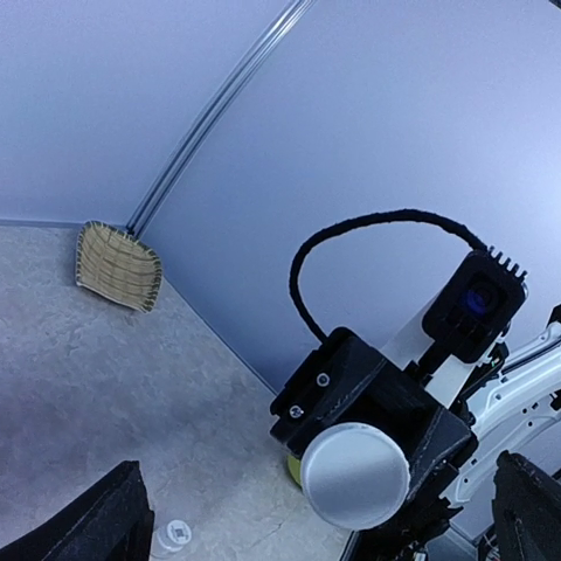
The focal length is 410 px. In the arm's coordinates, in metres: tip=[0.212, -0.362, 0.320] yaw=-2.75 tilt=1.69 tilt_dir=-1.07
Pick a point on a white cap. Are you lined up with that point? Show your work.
White cap: at (354, 466)
Going straight down, the gripper lands: below the image
Gap right in the image ≈ 0.009 m
Gap up in the image ≈ 0.008 m
Image right, in the arm's axes = (cos(yaw), sin(yaw)) = (cos(-2.75), sin(-2.75)) = (-0.924, -0.382)
Image up, in the arm's axes = (-sin(yaw), cos(yaw)) = (0.382, -0.924)
Move = gap right * image right + gap up * image up = 0.009 * (-0.924, -0.382) + 0.008 * (0.382, -0.924) = (-0.005, -0.011) m
Goal = tip + move = (0.212, -0.362) + (-0.005, -0.011) = (0.207, -0.373) m
Length of the move = sqrt((-0.005)^2 + (-0.011)^2) = 0.012 m
Lined up (within 0.02 m)? 0.012 < 0.02, so yes
